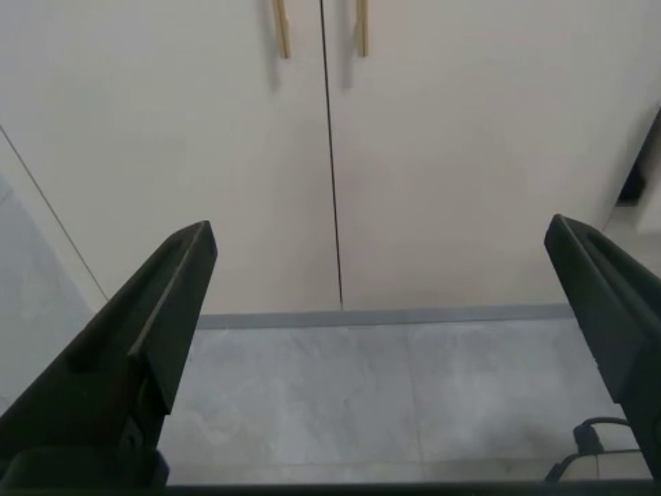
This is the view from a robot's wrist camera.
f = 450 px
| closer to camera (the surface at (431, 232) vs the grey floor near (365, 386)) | the surface at (431, 232) |
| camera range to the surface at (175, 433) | 747 mm |
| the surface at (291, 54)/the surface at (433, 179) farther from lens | the surface at (433, 179) |
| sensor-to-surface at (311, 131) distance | 551 mm |
